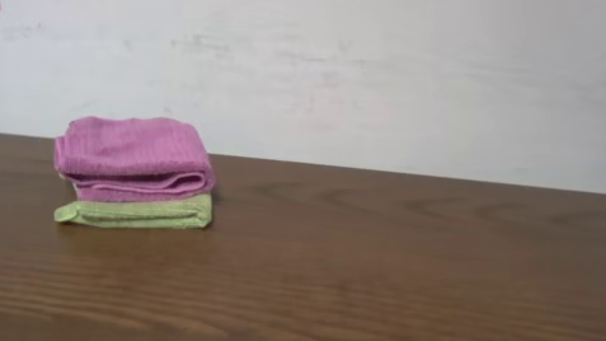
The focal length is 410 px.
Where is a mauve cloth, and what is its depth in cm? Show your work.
Location: (127, 160)
Endpoints: (55, 159), (207, 159)
Span in pixels = 207 - 55 = 152 px
True span: about 14.6 cm
Distance = focal length * true span / span in pixels = 410 * 14.6 / 152 = 39.4 cm
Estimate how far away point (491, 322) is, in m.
0.36
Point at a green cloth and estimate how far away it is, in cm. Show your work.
Location: (181, 213)
Endpoints: (55, 218), (211, 210)
Span in pixels = sqrt((211 - 55)^2 + (218 - 210)^2) = 156 px
True span: about 15.7 cm
Distance = focal length * true span / span in pixels = 410 * 15.7 / 156 = 41.3 cm
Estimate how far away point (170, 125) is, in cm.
47.4
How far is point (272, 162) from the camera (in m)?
0.61
